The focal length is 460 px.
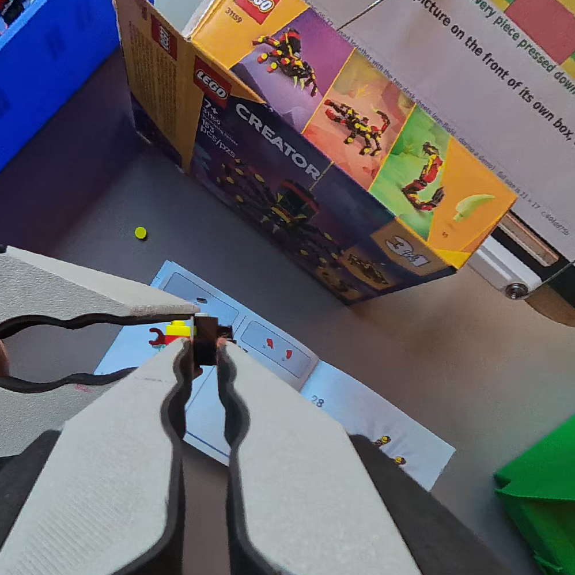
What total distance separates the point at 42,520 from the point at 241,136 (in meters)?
0.220

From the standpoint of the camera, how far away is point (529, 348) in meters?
0.400

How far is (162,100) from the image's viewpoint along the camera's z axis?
0.282m

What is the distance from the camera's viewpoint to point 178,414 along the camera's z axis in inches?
4.14

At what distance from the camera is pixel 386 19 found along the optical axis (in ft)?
0.926

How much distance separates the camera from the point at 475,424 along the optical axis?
14.89 inches

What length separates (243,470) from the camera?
0.083 meters

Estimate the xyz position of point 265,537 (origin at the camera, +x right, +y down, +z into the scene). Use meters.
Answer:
(-0.003, 0.039, 0.067)

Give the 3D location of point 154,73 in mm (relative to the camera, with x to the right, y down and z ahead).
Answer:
(-72, -106, 262)

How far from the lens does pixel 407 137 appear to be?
9.31 inches

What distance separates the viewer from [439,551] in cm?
7.0

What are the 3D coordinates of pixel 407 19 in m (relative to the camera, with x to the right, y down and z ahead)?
(0.053, -0.125, 0.279)

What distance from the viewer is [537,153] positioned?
29.1 centimetres
